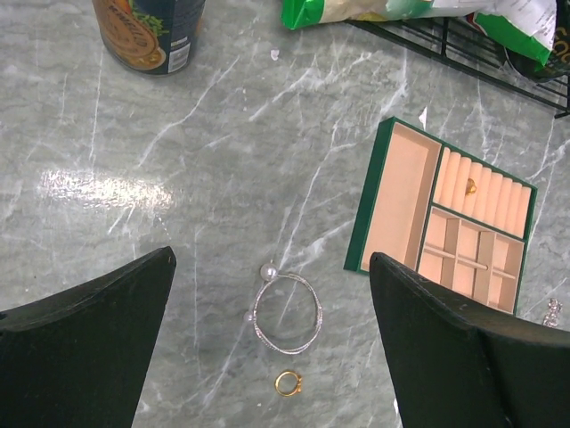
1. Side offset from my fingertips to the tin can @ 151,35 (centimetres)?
8.0 cm to the left
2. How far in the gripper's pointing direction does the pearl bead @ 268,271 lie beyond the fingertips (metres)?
about 0.075 m
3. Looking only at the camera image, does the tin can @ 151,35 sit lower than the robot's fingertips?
no
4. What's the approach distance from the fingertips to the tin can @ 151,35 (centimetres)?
about 14.5 cm
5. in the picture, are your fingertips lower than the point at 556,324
no
